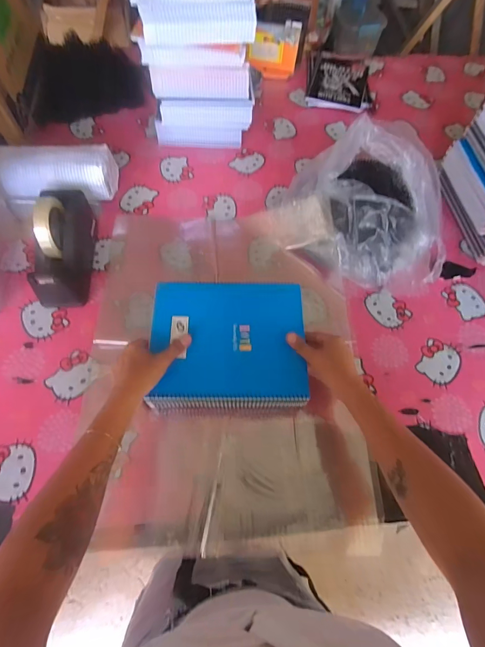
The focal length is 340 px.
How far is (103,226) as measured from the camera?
729mm

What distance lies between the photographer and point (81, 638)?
1.11m

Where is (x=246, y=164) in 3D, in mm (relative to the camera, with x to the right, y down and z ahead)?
(9, -384, 834)

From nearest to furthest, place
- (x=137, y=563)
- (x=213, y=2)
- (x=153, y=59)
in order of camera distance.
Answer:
(x=213, y=2) → (x=153, y=59) → (x=137, y=563)

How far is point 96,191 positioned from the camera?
0.69m

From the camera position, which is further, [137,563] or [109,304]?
[137,563]

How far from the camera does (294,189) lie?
0.70 m

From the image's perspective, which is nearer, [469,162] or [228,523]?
[228,523]

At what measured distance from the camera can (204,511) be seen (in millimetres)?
512

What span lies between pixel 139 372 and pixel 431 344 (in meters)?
0.53

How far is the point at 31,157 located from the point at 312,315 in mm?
633

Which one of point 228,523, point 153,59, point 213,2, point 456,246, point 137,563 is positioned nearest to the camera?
point 228,523

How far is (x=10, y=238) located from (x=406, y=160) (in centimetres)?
78.3

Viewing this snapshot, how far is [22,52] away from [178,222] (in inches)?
23.62

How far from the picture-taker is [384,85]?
3.373 feet

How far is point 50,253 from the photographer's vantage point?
0.59m

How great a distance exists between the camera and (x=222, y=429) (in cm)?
55.8

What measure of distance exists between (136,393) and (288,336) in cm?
24.0

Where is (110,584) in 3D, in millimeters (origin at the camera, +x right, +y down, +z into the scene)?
(-462, 916, 1211)

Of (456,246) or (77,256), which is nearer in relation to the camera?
(77,256)

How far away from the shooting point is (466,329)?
2.197 feet

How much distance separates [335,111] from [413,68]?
0.38 metres

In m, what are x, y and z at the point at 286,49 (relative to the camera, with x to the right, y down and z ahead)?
(0.123, -0.766, 0.963)
